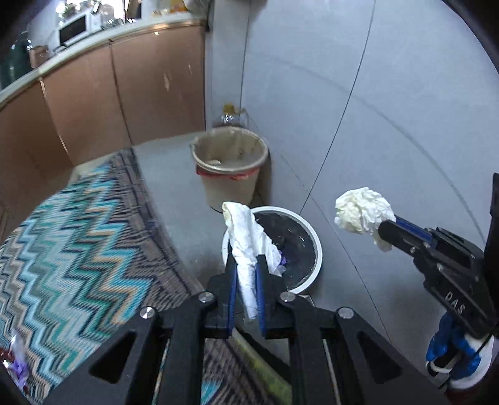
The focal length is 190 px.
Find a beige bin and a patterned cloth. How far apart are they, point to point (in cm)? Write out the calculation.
Beige bin: pixel (229, 156), depth: about 81.2 cm
Patterned cloth: pixel (92, 256), depth: about 18.8 cm
Difference in the image plane: about 32.1 cm
Depth difference = 81.2 - 18.8 = 62.4 cm
Total distance = sqrt(difference in the image plane^2 + depth difference^2) = sqrt(32.1^2 + 62.4^2) = 70.2 cm
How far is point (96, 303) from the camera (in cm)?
15.4
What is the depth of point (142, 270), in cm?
18.8
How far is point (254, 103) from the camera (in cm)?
69.1
